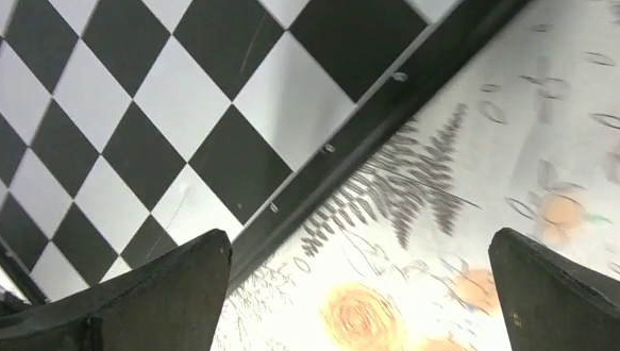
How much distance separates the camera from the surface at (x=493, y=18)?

Roughly 12.7 cm

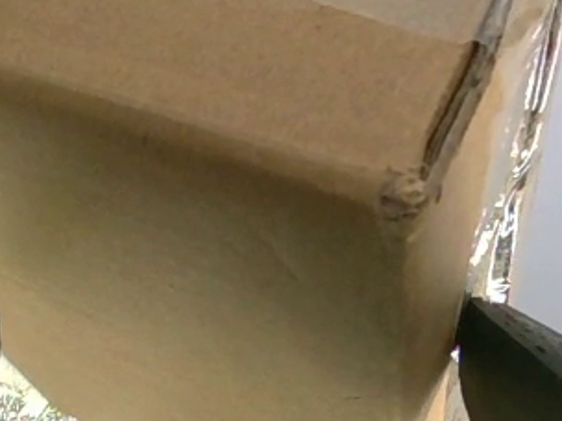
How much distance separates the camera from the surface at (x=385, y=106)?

Roughly 8.5 cm

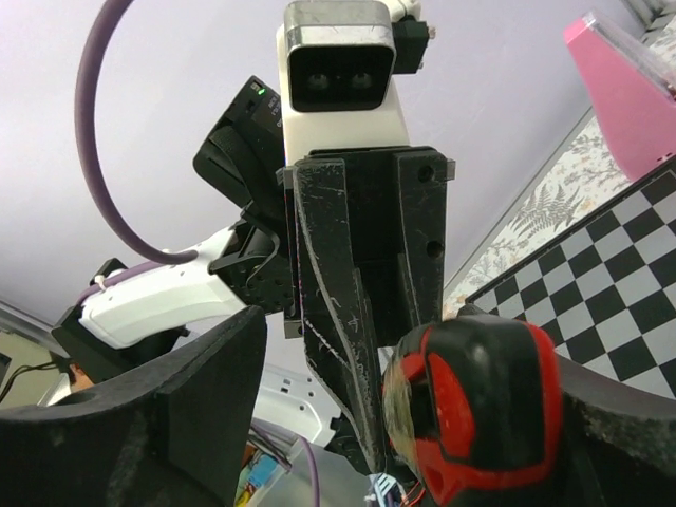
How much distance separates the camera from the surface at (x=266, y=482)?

Roughly 87.8 cm

